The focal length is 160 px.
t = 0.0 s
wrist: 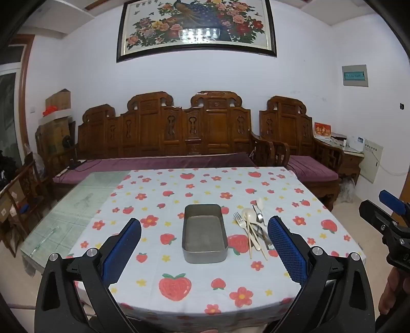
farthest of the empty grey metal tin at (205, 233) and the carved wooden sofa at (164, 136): The carved wooden sofa
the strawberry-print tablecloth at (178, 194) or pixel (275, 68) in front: The strawberry-print tablecloth at (178, 194)
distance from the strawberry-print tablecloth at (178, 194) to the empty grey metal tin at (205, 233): 27 centimetres
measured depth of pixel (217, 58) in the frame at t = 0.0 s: 132 centimetres
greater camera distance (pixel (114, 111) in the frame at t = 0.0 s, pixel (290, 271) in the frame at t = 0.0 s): Pixel (114, 111) in the frame at t = 0.0 s
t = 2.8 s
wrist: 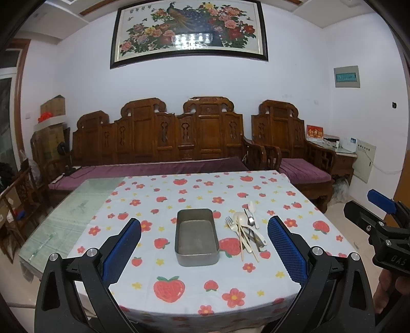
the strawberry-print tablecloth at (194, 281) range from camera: 34 centimetres
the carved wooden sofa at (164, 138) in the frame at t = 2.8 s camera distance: 156 centimetres
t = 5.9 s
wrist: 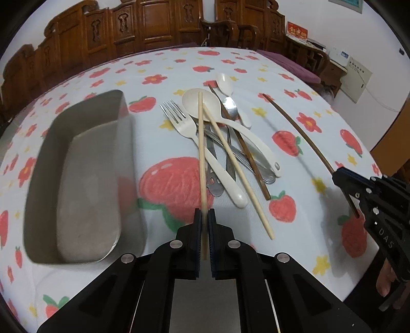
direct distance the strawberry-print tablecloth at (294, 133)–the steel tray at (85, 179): 31 centimetres
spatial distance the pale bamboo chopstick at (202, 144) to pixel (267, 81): 30 centimetres
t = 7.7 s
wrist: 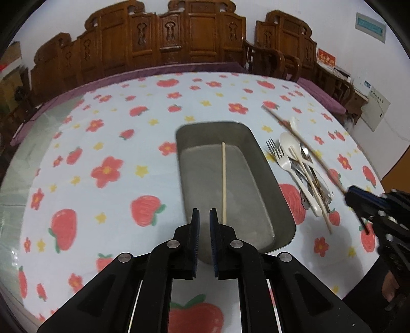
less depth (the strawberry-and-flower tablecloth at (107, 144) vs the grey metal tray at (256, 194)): The grey metal tray
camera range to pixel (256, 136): 32 centimetres
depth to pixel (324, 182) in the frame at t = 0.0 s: 106 centimetres
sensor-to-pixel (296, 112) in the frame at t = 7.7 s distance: 42 centimetres
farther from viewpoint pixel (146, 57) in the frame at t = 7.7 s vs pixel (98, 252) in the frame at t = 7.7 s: Pixel (146, 57) in the frame at t = 7.7 s
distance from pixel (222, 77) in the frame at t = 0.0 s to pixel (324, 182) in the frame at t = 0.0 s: 141 centimetres
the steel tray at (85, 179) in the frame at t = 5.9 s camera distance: 15 centimetres
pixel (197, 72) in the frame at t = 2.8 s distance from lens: 141 centimetres
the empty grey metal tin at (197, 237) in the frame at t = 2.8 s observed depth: 49 centimetres
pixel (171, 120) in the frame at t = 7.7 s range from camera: 34 centimetres
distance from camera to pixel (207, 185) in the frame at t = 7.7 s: 24 centimetres
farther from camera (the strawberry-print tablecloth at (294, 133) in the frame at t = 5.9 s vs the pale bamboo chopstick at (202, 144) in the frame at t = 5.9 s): The strawberry-print tablecloth
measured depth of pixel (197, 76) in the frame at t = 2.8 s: 142 centimetres
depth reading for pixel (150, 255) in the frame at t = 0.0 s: 40 centimetres
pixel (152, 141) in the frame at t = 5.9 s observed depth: 19 centimetres
